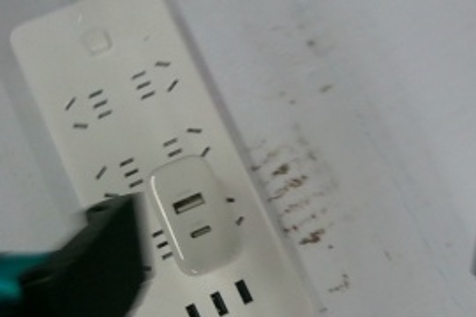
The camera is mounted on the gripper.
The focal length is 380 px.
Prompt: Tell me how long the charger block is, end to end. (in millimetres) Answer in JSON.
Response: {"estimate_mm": 61}

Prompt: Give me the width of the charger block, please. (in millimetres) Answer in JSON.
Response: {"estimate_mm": 35}

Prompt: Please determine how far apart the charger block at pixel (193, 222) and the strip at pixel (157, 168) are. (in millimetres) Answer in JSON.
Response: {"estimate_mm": 35}

